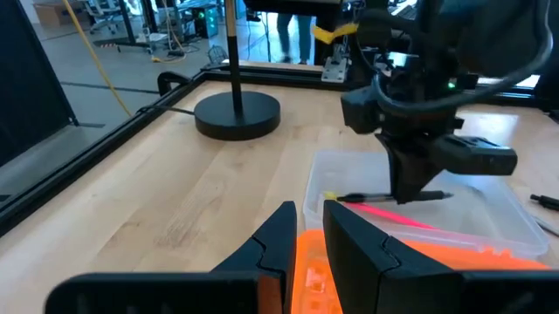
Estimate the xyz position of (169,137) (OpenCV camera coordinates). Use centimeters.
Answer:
(-18.8, -3.8, 47.4)

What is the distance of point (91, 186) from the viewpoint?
37.0 centimetres

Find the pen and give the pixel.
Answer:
(426, 196)

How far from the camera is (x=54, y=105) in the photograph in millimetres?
2165

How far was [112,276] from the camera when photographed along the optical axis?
0.036 meters

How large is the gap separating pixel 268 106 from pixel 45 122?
2370mm

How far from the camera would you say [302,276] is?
10.03 inches

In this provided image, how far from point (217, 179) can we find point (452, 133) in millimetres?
278

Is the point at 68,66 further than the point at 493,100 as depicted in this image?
Yes

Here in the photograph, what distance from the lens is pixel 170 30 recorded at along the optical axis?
4239mm

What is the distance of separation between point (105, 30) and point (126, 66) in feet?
6.072

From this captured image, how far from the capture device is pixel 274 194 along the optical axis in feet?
1.169

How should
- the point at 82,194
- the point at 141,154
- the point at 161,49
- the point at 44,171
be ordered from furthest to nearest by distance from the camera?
the point at 161,49 > the point at 44,171 > the point at 141,154 > the point at 82,194

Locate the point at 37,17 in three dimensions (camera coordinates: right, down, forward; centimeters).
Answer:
(-383.2, -223.9, 440.9)

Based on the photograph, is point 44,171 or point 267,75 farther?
point 44,171

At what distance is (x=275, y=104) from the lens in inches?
20.51

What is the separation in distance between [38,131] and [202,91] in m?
2.151

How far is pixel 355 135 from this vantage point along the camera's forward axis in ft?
1.572
